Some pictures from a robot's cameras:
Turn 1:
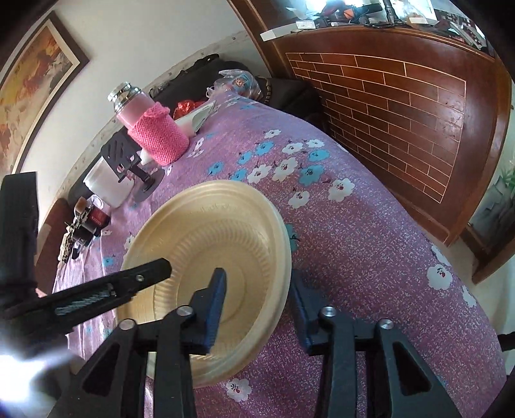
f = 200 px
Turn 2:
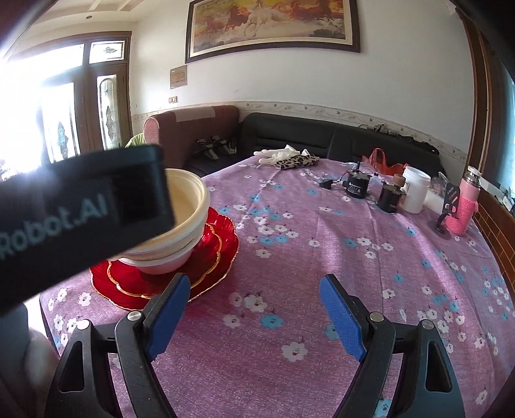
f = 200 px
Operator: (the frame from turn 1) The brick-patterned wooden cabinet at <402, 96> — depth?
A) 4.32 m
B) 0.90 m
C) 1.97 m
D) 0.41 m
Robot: D)
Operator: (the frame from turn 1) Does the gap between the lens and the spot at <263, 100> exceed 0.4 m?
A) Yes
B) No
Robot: A)
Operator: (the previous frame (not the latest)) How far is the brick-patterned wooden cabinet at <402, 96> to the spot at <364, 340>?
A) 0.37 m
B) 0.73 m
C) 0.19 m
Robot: B)
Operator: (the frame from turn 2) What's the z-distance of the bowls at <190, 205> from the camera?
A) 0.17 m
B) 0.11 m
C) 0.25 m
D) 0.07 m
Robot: C)
